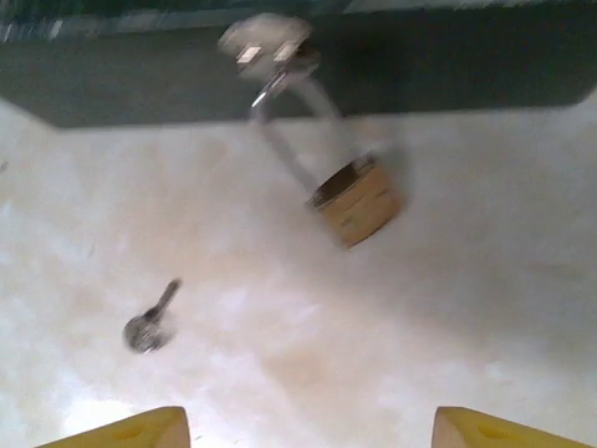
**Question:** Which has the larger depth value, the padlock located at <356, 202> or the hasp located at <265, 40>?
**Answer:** Measured from the camera, the farther of the padlock located at <356, 202> and the hasp located at <265, 40> is the padlock.

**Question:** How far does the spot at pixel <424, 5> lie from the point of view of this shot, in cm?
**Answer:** The spot at pixel <424, 5> appears at a camera distance of 12.2 centimetres.

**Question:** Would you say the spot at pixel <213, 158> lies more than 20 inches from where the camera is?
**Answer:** no

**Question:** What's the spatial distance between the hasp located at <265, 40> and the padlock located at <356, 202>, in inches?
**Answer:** Going straight from the hasp located at <265, 40> to the padlock located at <356, 202> covers 2.7 inches.

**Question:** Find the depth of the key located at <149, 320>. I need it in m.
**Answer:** The range from the camera to the key located at <149, 320> is 0.208 metres.

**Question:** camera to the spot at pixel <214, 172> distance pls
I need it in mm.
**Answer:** The spot at pixel <214, 172> sits 213 millimetres from the camera.

